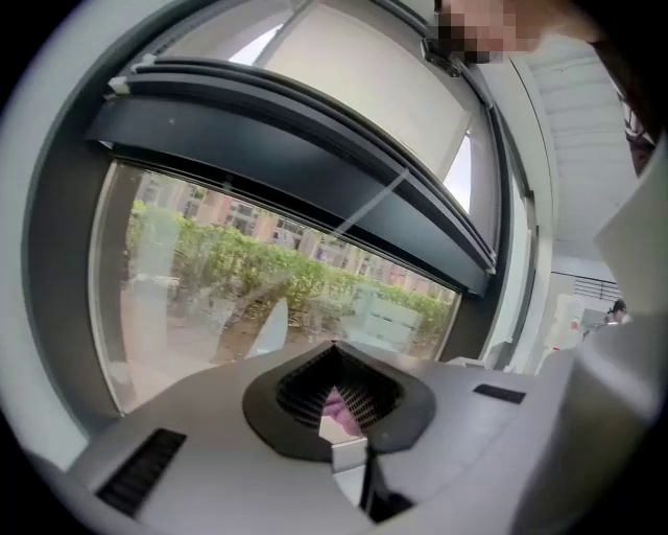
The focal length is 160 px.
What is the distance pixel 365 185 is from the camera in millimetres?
156

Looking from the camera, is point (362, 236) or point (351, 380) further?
point (362, 236)

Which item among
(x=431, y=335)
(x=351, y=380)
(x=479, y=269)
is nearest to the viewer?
(x=351, y=380)

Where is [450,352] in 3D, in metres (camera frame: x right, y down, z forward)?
(0.350, 0.260, 0.375)

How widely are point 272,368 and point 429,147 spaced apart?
764 millimetres

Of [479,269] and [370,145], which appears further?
[479,269]

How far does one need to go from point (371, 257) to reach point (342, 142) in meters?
0.20

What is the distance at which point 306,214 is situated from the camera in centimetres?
19.1

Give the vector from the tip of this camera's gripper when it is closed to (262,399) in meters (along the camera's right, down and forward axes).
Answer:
(-0.035, -0.003, -0.064)

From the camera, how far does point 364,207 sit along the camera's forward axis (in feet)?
0.52

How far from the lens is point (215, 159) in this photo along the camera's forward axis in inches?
3.95

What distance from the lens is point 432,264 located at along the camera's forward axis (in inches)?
8.51

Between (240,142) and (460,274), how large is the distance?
1.252ft

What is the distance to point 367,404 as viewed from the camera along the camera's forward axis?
0.229 feet

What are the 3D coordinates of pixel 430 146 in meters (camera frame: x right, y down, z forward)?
(0.376, -0.464, 0.469)

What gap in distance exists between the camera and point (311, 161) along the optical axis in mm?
132

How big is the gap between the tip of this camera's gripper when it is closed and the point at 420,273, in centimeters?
25.3

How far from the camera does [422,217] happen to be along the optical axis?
0.640 feet

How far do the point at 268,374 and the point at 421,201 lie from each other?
228mm

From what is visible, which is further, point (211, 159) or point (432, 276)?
point (432, 276)

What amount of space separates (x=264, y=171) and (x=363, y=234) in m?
0.14

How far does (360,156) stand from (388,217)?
0.07m

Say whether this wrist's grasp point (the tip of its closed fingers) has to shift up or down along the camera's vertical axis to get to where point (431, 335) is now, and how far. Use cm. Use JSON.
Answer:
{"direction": "down", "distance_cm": 15.3}

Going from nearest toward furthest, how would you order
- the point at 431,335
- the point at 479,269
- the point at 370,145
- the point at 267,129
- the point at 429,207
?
the point at 267,129
the point at 370,145
the point at 429,207
the point at 479,269
the point at 431,335

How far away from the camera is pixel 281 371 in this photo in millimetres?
66

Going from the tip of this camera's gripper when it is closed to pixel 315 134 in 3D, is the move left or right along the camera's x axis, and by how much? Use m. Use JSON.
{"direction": "left", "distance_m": 0.025}

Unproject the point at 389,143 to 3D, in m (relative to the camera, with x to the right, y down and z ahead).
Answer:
(0.064, -0.141, 0.149)
